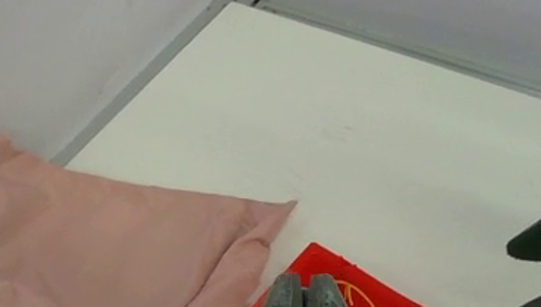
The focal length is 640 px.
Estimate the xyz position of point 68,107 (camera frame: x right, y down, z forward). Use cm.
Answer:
(-22.7, -5.0, 73.9)

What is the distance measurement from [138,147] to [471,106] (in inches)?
15.27

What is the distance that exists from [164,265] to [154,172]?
13.9 cm

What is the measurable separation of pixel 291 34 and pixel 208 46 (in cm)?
10.9

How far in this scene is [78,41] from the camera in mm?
719

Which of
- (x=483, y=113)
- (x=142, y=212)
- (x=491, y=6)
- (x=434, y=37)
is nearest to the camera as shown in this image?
(x=142, y=212)

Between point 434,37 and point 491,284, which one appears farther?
point 434,37

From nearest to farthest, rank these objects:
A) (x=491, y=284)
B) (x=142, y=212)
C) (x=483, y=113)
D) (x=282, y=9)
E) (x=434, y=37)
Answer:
(x=491, y=284) < (x=142, y=212) < (x=483, y=113) < (x=434, y=37) < (x=282, y=9)

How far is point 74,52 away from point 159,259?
0.266m

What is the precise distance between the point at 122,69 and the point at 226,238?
0.996ft

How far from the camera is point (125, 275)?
0.588m

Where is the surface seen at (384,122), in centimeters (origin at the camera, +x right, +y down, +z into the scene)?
(13.3, -3.5, 73.0)

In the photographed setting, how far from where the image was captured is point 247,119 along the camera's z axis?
0.744 metres

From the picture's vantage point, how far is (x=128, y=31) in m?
0.789

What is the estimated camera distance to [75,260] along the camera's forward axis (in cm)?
60.4

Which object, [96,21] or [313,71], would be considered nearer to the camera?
[96,21]

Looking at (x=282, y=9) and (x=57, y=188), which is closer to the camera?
(x=57, y=188)

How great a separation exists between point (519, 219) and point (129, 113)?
0.454 metres

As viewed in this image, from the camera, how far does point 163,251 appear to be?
600mm

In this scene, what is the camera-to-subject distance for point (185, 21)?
0.883 meters

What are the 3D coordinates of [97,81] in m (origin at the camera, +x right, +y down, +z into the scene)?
(-0.202, -0.083, 0.769)

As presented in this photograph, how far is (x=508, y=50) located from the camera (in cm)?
81.7

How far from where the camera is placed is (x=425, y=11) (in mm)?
845
